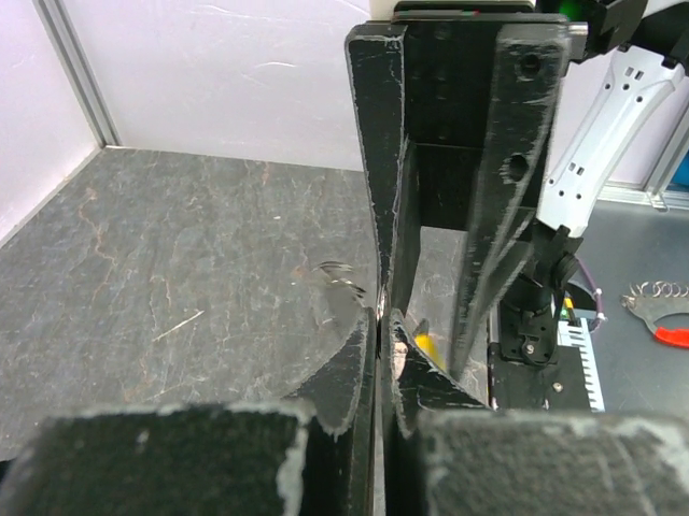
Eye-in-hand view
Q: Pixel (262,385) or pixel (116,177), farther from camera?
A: pixel (116,177)
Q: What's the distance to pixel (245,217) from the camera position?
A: 75.4 centimetres
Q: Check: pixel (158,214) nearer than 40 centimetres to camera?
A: no
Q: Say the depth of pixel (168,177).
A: 83.3 centimetres
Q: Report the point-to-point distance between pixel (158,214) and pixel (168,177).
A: 9.9 centimetres
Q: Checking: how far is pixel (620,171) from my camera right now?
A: 77.4 centimetres
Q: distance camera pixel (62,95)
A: 83.4 centimetres
